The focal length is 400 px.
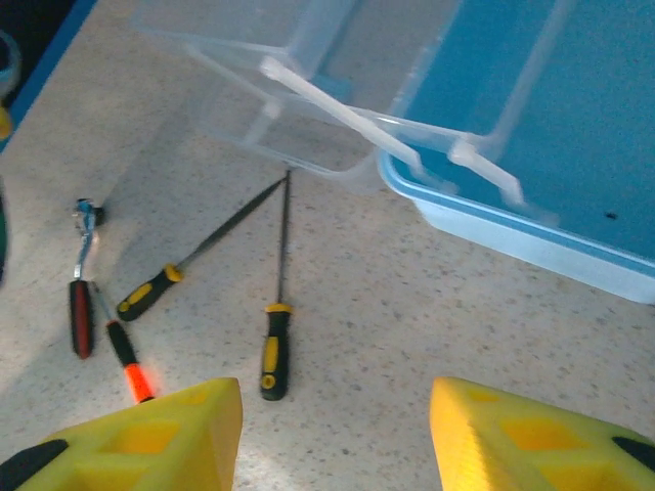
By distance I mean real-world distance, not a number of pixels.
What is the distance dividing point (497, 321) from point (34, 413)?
38.3cm

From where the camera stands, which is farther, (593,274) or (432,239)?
(432,239)

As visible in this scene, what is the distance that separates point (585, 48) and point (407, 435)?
256mm

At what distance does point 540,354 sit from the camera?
20.9 cm

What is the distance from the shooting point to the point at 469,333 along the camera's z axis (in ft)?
0.74

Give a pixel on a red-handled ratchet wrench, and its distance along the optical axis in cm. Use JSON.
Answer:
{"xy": [80, 317], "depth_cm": 33.1}

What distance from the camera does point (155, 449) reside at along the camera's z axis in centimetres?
7.1

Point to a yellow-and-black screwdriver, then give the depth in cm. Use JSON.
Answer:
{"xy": [271, 353], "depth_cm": 25.4}

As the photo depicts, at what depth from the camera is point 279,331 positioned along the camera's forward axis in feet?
0.86

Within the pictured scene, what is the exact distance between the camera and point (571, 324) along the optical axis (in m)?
0.21

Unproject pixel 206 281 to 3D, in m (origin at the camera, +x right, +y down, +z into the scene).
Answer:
(-0.095, 0.025, 0.311)

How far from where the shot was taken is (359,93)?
0.31 m

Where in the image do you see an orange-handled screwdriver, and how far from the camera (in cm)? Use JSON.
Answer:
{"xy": [128, 368], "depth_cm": 30.2}

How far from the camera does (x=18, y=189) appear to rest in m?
0.46

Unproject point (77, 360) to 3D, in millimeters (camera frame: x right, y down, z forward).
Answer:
(-217, 96, 342)

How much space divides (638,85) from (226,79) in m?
0.32

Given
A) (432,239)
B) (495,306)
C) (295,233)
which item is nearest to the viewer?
(495,306)

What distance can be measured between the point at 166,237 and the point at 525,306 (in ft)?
0.92

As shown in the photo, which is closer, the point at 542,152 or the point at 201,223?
the point at 542,152

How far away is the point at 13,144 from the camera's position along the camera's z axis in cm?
49.6
